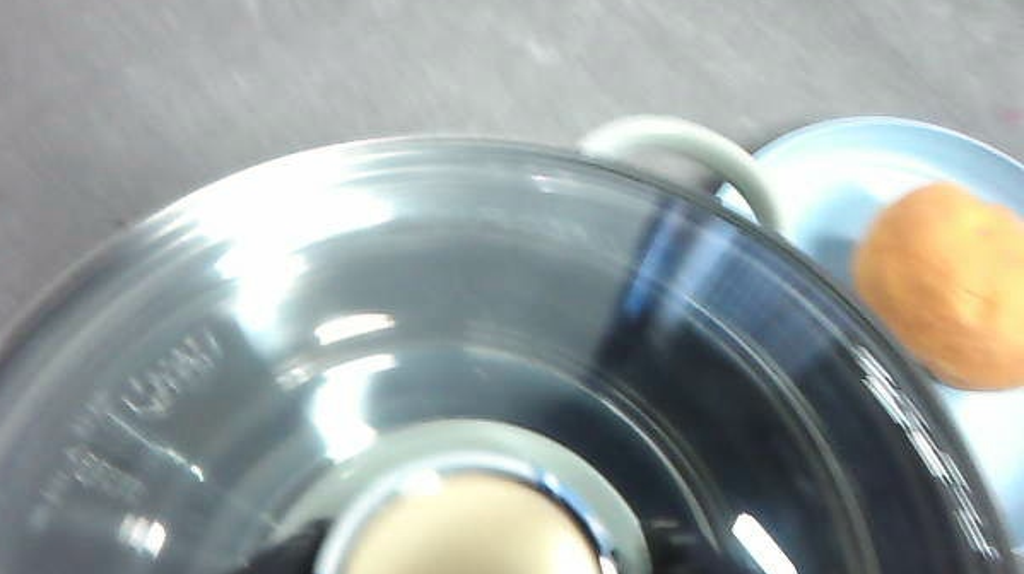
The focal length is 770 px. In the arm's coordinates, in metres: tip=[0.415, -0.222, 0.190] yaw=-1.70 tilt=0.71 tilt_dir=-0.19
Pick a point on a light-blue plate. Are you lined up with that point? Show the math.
Light-blue plate: pixel (836, 171)
Where the gripper would land, going straight down: (489, 543)
Error right in the image ≈ 0.168 m
Error up in the image ≈ 0.195 m
Image right, in the arm's axes = (cos(yaw), sin(yaw)) = (cos(-1.70), sin(-1.70)) = (-0.129, -0.992)
Image up, in the arm's axes = (-sin(yaw), cos(yaw)) = (0.992, -0.129)
Move = error right · image right + error up · image up = 0.168 · (-0.129, -0.992) + 0.195 · (0.992, -0.129) = (0.172, -0.192) m
Goal = tip + move = (0.415, -0.222) + (0.172, -0.192) = (0.587, -0.414) m
Distance to move = √(0.172² + (-0.192)²) = 0.258 m
Lined up (within 0.02 m)? 0.258 ≥ 0.02, so no
